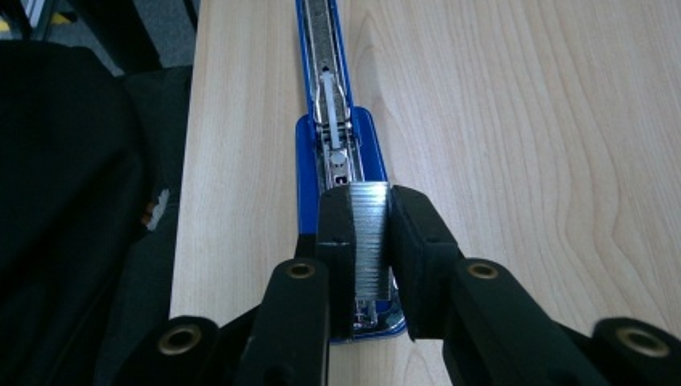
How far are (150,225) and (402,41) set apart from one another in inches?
9.63

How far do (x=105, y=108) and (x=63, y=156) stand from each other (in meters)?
0.05

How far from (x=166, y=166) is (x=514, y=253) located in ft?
0.90

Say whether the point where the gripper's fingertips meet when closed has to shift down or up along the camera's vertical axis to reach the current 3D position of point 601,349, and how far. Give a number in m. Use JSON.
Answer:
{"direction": "down", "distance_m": 0.018}

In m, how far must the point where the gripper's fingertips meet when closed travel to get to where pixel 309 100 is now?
0.11

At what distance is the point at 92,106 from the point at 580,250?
1.219ft

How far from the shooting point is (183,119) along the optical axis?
315 mm

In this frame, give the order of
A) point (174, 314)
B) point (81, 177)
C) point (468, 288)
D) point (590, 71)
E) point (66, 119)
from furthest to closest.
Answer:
point (66, 119)
point (81, 177)
point (590, 71)
point (174, 314)
point (468, 288)

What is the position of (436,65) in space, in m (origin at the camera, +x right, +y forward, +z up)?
(0.065, 0.236, 0.086)

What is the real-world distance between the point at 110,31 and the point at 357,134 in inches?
15.40

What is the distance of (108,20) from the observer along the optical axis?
40.2 centimetres

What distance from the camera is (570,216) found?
197 mm

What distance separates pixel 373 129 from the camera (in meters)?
0.21

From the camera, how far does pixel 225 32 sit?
257 millimetres

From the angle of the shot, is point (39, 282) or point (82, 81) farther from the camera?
point (82, 81)

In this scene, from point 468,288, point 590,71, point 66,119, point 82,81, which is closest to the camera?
point 468,288

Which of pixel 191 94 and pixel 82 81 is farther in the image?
pixel 82 81

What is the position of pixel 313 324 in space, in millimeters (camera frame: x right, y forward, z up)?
(-4, 56, -21)

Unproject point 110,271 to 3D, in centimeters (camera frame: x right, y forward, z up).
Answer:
(-17.0, 25.6, -5.8)

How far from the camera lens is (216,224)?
211 millimetres

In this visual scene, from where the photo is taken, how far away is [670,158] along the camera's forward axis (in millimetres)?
204

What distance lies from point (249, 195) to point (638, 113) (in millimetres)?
246

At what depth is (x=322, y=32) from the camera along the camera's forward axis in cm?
20.7

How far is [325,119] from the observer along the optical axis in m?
0.19

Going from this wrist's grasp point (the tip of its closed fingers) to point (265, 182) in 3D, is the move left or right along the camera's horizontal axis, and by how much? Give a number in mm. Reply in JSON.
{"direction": "left", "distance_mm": 55}

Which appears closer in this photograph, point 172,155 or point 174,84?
point 172,155

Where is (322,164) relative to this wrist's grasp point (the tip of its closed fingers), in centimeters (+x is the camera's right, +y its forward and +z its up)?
(-1.9, 8.0, 2.2)
